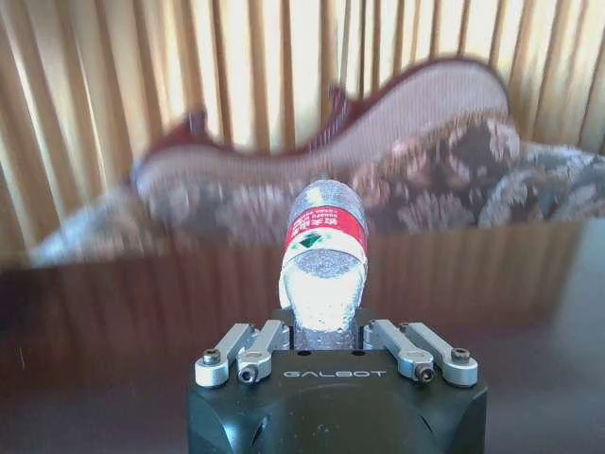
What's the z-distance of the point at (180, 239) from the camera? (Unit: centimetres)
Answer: approximately 126.8 centimetres
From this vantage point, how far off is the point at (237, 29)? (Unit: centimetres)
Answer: approximately 184.5 centimetres
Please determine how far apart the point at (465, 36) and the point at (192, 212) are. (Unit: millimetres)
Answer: approximately 1832 millimetres
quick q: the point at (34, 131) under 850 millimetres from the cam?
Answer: no
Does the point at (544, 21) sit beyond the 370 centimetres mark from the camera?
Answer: no
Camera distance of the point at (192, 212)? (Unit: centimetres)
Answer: approximately 128.4 centimetres
